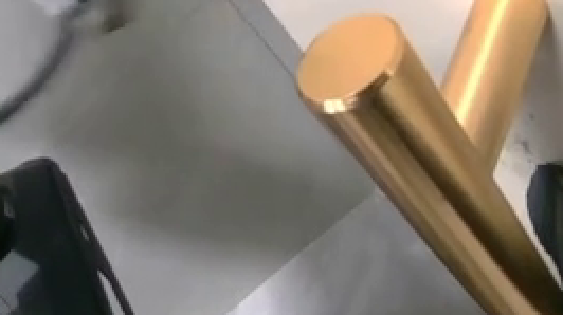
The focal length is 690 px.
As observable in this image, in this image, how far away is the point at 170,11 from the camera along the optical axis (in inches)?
25.86

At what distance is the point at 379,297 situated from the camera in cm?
91.4

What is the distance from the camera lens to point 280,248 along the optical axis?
3.104 feet

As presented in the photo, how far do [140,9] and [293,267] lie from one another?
1.594ft

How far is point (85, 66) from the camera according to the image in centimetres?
66.1

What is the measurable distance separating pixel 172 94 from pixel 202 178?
131 millimetres

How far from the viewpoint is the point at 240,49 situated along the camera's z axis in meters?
0.71

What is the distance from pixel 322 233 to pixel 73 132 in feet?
1.28

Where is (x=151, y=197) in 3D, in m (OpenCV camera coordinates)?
(-0.153, 0.048, 0.804)

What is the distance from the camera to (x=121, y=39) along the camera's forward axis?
0.66 m

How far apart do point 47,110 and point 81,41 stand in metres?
0.08

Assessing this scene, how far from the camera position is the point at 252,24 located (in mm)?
697

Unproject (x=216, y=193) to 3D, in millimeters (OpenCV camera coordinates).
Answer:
(-78, 44, 831)

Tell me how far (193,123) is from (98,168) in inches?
4.55

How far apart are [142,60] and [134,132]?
0.09 meters

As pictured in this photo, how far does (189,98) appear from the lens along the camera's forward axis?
72.4 centimetres

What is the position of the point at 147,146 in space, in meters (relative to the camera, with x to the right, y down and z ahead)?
(-0.147, -0.011, 0.750)

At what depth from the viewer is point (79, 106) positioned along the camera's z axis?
2.255ft
